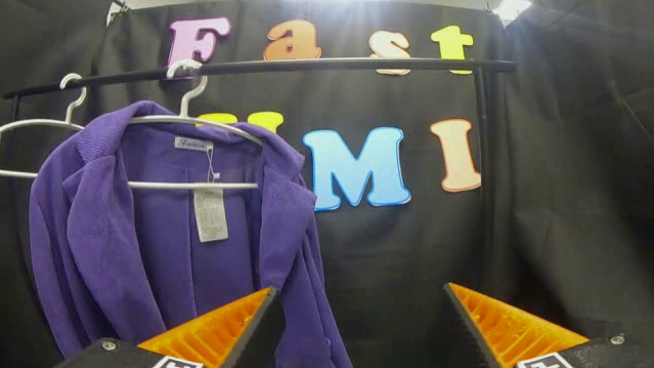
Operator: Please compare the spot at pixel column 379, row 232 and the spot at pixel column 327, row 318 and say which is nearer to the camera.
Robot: The spot at pixel column 327, row 318 is in front.
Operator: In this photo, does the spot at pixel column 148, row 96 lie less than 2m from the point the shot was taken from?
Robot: Yes.
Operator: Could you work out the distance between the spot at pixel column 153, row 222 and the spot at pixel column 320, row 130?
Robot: My estimate is 0.794m.
